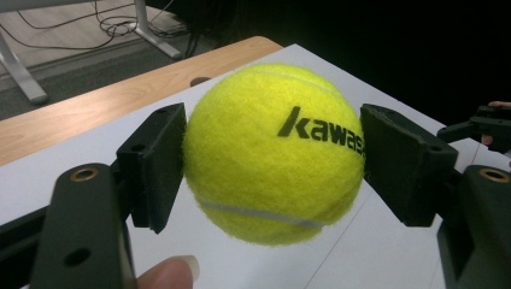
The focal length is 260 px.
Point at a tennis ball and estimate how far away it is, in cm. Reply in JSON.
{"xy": [274, 153], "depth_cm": 6.4}
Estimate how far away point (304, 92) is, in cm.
7.1
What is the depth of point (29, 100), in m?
1.24
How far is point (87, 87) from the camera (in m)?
1.41
